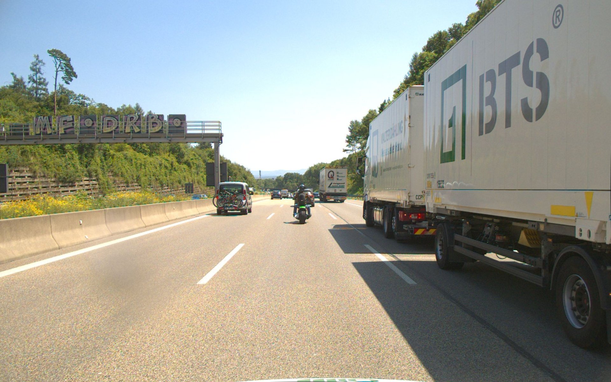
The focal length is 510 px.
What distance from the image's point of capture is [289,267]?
10.0 metres

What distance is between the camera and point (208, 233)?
17350mm

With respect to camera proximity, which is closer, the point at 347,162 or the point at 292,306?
the point at 292,306

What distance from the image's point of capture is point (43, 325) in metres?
5.69

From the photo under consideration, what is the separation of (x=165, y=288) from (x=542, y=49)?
600 centimetres

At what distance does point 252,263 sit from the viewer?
34.9 ft

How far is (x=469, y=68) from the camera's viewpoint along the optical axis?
332 inches

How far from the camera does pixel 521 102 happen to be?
21.2 ft

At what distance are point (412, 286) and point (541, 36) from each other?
13.1ft

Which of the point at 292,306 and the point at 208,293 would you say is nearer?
the point at 292,306

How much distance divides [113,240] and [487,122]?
11.3 metres

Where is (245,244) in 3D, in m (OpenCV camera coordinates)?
(-1.80, 1.48, 14.12)

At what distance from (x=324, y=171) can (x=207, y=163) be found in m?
17.8

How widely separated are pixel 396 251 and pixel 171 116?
35.7 m

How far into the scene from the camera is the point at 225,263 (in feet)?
34.3

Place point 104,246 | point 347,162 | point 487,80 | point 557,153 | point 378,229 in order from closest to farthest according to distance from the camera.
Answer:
point 557,153, point 487,80, point 104,246, point 378,229, point 347,162

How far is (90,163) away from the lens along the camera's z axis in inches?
2889

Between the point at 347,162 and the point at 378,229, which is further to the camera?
the point at 347,162

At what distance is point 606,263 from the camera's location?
4.83 meters

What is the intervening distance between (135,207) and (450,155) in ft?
43.1

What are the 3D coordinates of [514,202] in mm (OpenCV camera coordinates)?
(2648, 183, 6666)

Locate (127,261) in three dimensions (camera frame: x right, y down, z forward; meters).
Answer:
(-3.82, 1.46, 10.74)

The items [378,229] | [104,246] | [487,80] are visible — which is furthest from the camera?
[378,229]
